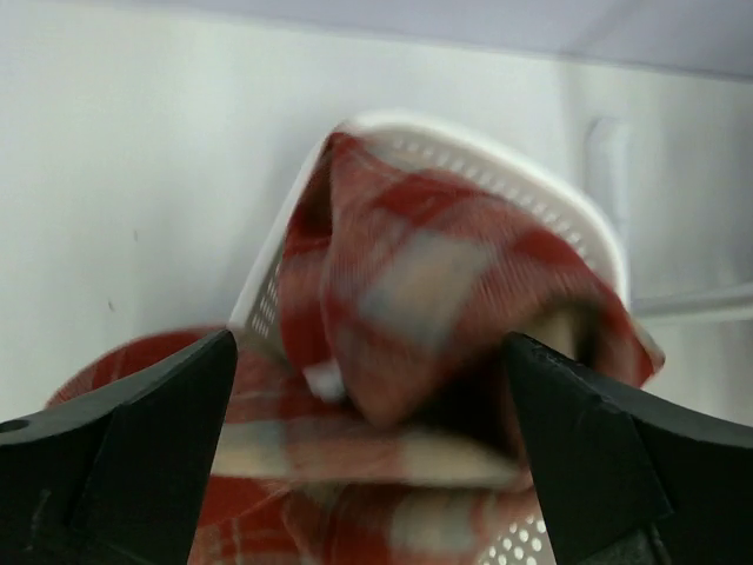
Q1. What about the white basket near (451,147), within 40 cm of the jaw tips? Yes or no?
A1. Yes

